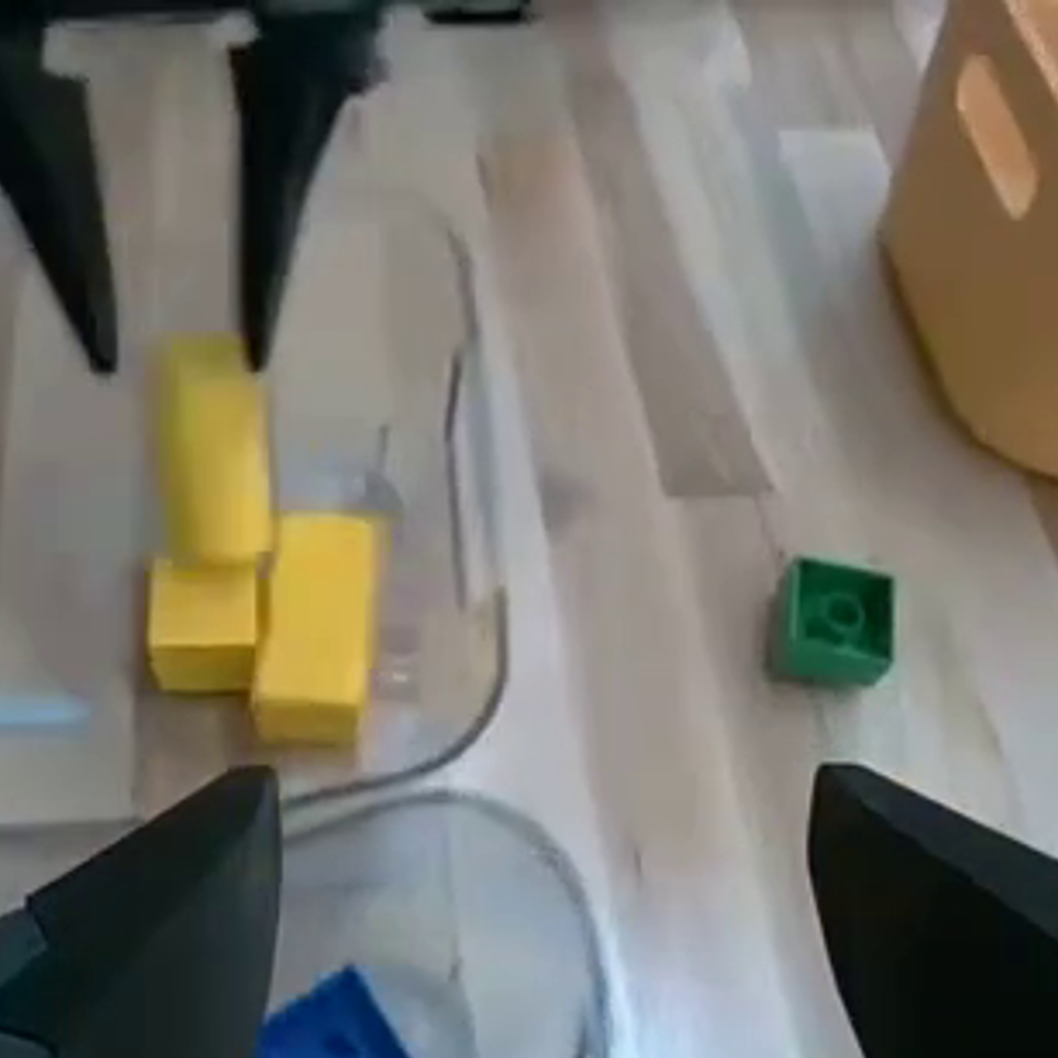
Q: For the green block at [828, 642] to come late in a sideways sweep across the picture, which side should the sweep start on, left or right?
A: left
Q: Turned upside down by a half turn, would the image show the green block at [828, 642] in its left half?
A: yes
